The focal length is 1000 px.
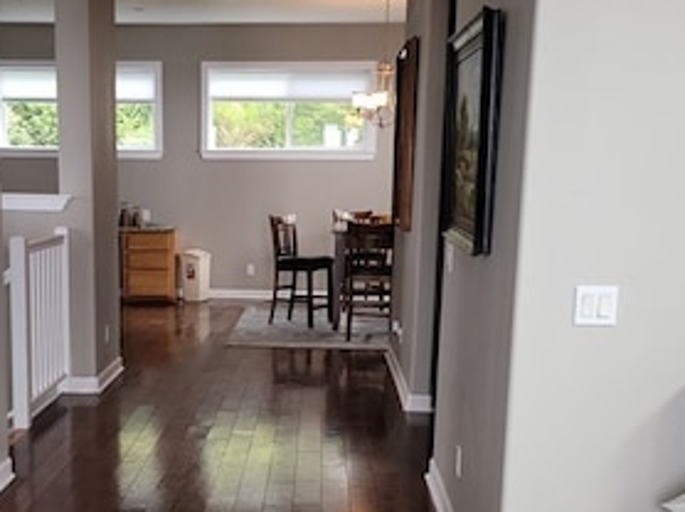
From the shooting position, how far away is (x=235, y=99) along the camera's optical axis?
35.3ft

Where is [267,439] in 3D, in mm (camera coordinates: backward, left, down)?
(-5230, 398, 971)

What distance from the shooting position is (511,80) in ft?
10.1

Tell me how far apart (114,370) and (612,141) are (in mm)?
4624

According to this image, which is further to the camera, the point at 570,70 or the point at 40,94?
the point at 40,94

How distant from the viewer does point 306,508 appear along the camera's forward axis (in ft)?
13.7

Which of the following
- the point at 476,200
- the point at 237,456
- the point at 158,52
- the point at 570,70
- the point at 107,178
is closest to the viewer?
the point at 570,70

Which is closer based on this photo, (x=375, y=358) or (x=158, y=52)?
(x=375, y=358)

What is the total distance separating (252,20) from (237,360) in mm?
4500

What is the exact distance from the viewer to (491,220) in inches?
127

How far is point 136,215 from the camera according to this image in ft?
34.3

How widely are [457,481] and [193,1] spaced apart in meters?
6.50

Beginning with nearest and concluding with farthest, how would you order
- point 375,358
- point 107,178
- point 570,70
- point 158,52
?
point 570,70 → point 107,178 → point 375,358 → point 158,52

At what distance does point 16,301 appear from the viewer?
507cm

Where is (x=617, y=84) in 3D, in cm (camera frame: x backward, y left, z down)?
(-277, -70, -43)

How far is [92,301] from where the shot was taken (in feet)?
20.0

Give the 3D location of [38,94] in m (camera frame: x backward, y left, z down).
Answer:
(-10.72, 3.30, -1.75)

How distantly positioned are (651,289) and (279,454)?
2.57m

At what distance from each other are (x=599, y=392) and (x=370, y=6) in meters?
7.42

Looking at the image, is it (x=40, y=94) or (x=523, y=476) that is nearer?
(x=523, y=476)

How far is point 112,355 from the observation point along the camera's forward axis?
664cm

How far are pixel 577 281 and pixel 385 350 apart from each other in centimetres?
513

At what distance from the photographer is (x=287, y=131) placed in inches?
427
